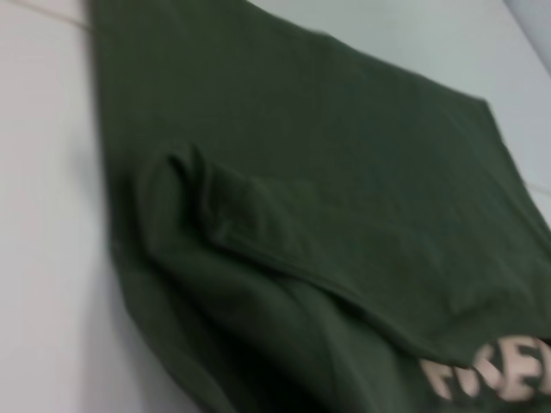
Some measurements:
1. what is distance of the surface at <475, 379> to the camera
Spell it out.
thirty-six centimetres
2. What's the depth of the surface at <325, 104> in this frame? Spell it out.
forty-three centimetres
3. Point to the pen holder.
not in view
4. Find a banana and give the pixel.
can't see any banana
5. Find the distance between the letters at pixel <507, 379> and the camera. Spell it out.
thirty-eight centimetres
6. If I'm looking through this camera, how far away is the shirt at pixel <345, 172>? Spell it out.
forty centimetres
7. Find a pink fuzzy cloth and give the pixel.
no pink fuzzy cloth visible
